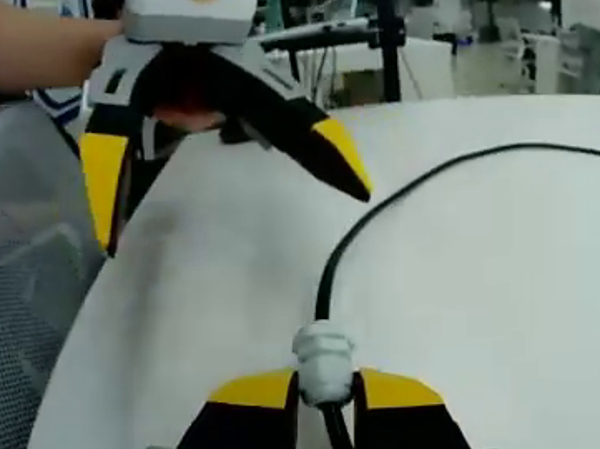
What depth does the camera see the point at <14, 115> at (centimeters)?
Looks like 23.9 cm.

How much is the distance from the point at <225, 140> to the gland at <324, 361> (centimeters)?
They're about 43.8 cm apart.

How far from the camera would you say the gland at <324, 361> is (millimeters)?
That's 112 mm.

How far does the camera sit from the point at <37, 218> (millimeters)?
241 mm or so.

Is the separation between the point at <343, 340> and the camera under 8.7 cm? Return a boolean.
False

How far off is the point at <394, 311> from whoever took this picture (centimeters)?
19.3 cm, roughly.

